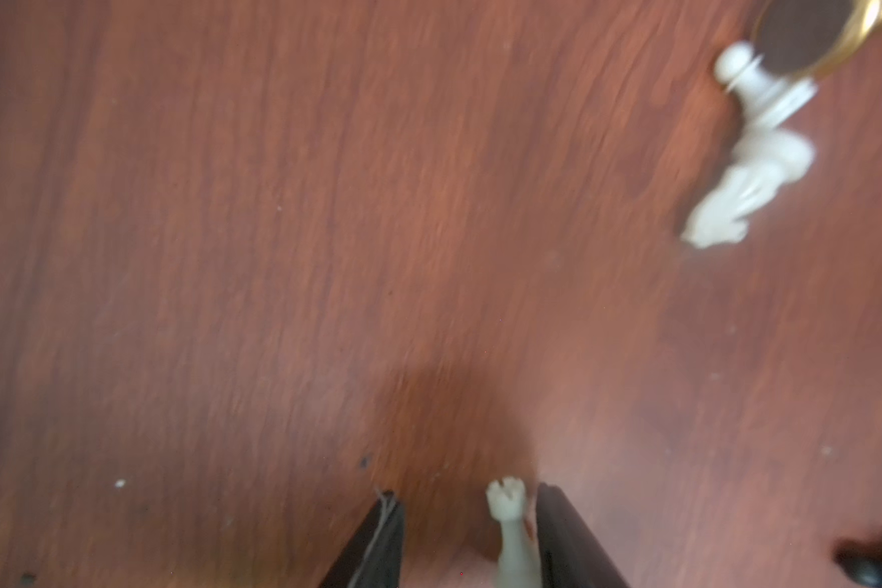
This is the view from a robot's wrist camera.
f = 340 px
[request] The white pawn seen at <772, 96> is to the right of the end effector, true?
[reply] Yes.
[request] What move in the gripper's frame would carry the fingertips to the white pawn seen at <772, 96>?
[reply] 79 mm to the right; 94 mm up; 40 mm forward.
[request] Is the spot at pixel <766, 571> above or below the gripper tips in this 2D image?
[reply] Below.
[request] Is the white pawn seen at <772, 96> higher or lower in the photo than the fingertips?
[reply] Higher.
